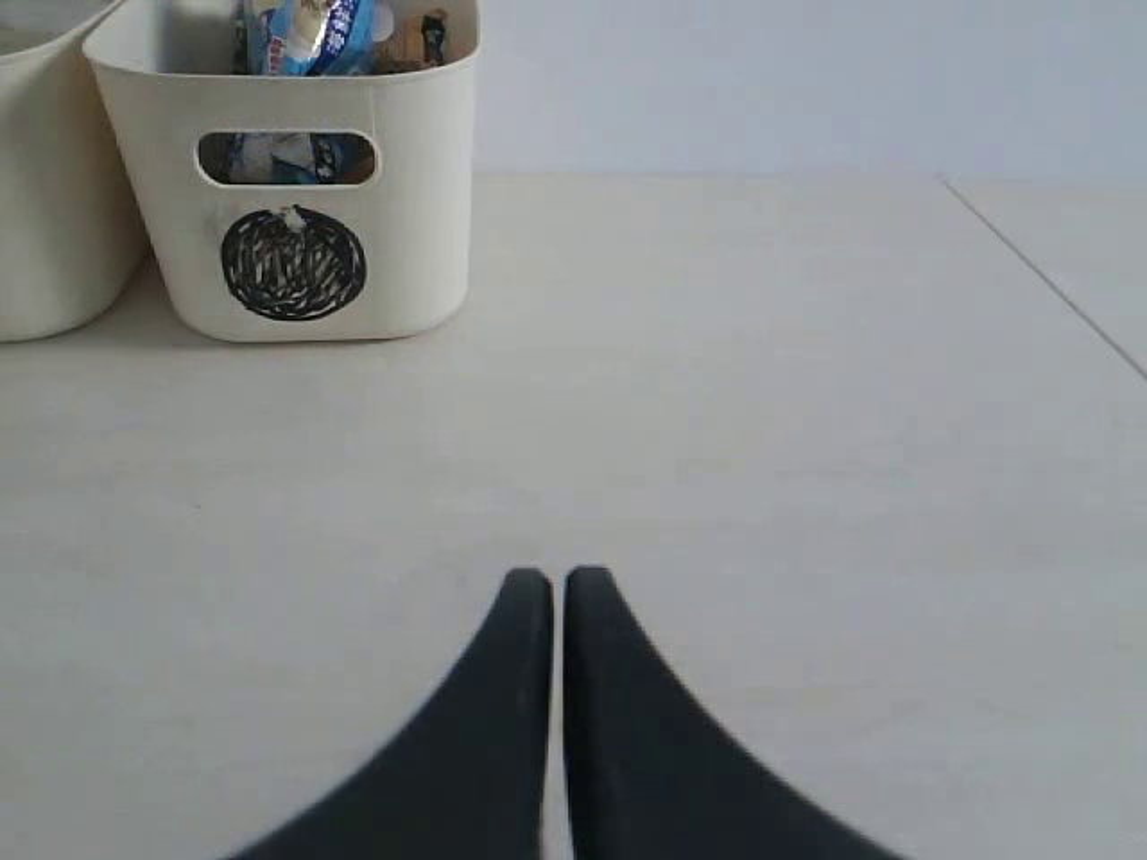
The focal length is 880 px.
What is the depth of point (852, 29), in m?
0.608
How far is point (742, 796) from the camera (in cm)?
6.7
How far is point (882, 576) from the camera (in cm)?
34.9
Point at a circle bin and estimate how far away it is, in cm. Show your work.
Position in the image: (364, 260)
Opposite edges: (129, 171), (470, 171)
Size in pixels = 470 - 129 = 341 px
Actual size ≈ 15.5 cm
Depth = focal length · actual size / size in pixels = 880 · 15.5 / 341 = 40.0 cm
